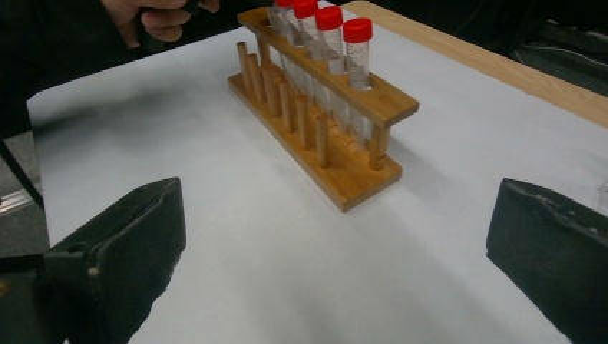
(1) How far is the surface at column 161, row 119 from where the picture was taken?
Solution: 371 millimetres
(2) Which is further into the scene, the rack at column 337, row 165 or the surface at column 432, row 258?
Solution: the rack at column 337, row 165
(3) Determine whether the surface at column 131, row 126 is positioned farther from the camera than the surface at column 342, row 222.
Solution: yes
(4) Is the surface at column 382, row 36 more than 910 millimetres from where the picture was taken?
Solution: no
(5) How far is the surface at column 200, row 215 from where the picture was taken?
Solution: 274 millimetres
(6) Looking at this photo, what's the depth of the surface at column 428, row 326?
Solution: 205 millimetres
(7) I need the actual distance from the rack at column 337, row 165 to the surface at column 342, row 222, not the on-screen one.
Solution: 54 millimetres
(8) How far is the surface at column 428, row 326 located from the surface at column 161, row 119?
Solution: 344 millimetres
